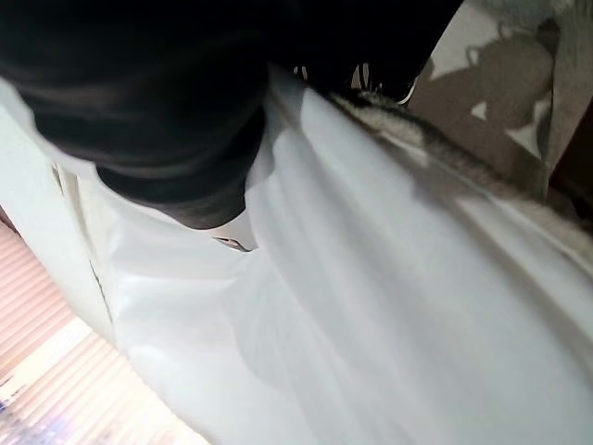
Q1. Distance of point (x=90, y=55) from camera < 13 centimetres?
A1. yes

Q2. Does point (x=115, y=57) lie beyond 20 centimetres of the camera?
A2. no

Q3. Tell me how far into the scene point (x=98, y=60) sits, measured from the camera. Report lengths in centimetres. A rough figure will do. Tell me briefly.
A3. The camera sees point (x=98, y=60) at a depth of 9 centimetres.

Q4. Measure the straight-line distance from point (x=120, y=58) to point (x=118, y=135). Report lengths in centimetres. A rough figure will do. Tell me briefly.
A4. As the crow flies, point (x=120, y=58) to point (x=118, y=135) is 3 centimetres.

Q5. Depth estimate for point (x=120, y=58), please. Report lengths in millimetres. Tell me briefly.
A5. Seen from the camera, point (x=120, y=58) lies at a depth of 87 millimetres.

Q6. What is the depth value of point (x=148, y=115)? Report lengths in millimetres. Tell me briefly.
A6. In this image, the depth of point (x=148, y=115) is roughly 105 millimetres.

